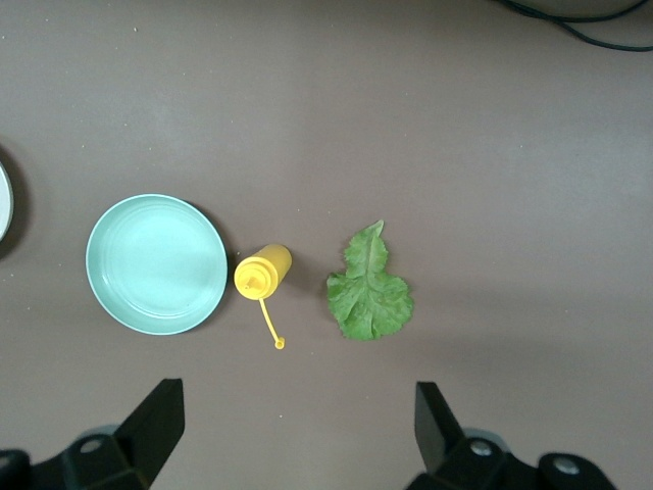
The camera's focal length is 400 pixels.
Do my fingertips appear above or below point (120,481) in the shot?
above
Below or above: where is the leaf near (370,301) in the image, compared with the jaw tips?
above
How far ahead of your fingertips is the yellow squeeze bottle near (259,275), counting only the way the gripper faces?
25.1 cm
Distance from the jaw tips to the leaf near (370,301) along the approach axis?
39.0 cm
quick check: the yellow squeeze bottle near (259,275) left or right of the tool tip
left
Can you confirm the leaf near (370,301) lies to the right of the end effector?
yep
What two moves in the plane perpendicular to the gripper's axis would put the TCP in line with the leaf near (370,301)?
right by 7.4 cm / down by 6.3 cm
